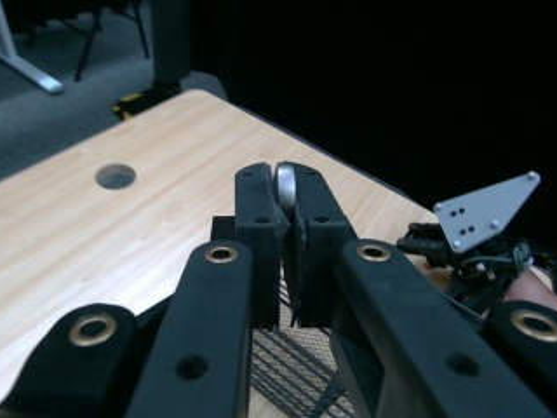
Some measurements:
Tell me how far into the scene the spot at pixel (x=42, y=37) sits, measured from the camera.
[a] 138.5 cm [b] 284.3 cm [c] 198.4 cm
c
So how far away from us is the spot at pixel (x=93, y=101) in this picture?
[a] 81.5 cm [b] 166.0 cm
b
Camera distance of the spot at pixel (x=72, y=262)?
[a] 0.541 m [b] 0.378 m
b
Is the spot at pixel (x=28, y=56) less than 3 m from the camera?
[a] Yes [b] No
a
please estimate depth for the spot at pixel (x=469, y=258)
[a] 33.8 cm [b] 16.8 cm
a
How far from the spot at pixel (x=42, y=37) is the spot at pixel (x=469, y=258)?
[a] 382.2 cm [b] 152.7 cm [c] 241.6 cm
c
